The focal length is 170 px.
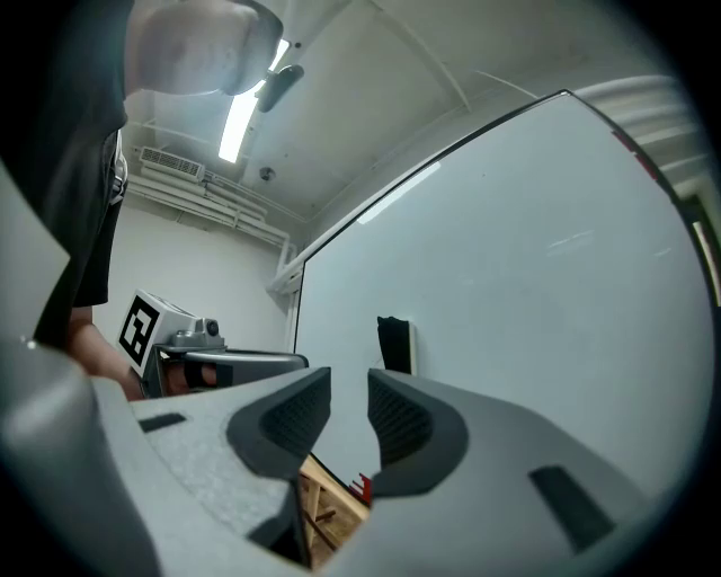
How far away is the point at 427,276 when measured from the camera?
1.169ft

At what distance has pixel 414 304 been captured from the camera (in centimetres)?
36.8

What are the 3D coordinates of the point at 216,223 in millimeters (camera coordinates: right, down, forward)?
(-2249, -1007, 2186)

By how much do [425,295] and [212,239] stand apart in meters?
3.055

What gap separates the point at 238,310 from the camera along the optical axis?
2.219 metres

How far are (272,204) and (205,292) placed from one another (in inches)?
66.99

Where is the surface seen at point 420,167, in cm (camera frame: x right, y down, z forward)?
(19.2, -35.7, 43.1)

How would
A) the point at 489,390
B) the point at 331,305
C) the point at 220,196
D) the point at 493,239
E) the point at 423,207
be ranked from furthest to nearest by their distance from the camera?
the point at 220,196 → the point at 331,305 → the point at 423,207 → the point at 493,239 → the point at 489,390

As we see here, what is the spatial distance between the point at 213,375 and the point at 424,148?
213.9cm

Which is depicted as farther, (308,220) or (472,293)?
(308,220)

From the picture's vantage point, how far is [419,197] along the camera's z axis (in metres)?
0.419

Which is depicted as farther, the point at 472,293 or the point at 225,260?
the point at 225,260

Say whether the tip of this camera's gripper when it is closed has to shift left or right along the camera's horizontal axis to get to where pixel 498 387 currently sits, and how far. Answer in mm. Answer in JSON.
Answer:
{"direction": "right", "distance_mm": 228}

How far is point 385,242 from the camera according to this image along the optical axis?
487 millimetres

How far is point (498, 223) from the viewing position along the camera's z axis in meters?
0.253

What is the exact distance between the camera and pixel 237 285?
7.483 feet

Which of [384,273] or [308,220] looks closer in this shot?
[384,273]

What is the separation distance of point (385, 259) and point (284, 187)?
100.49 inches

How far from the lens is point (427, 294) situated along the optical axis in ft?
1.137

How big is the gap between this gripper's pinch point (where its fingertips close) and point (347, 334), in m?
0.437

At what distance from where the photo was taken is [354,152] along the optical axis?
1755 mm

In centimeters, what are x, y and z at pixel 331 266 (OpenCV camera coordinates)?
(-10.9, -8.6, 72.6)

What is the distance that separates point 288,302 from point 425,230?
278.4cm

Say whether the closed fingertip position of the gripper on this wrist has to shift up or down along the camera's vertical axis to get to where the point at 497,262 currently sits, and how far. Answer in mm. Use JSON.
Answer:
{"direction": "up", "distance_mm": 96}

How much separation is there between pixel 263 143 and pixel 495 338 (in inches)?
107.49

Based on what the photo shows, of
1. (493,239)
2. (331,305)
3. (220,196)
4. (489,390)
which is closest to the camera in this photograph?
(489,390)

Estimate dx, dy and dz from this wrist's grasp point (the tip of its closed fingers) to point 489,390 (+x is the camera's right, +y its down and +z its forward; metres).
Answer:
(0.219, 0.114, 0.099)
